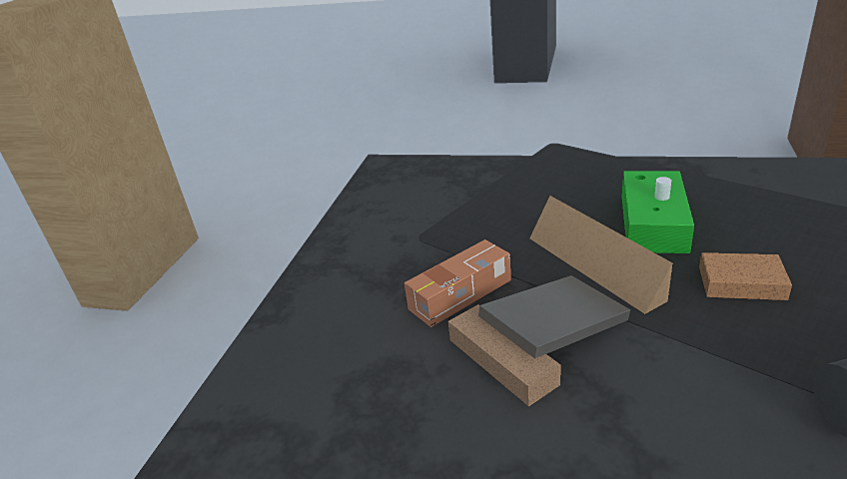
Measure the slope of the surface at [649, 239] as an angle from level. About 90°.
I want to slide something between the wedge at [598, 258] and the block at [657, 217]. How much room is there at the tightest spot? About 3.0 cm.
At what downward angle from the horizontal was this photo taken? About 33°.
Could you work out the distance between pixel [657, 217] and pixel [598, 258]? About 7.7 cm.
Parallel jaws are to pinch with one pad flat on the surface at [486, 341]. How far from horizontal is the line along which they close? About 90°.
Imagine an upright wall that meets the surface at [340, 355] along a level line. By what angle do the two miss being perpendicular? About 0°.
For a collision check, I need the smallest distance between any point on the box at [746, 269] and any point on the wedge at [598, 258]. About 3.4 cm.
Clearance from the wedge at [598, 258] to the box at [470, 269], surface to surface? About 6.0 cm.
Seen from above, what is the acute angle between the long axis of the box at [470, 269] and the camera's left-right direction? About 37°.
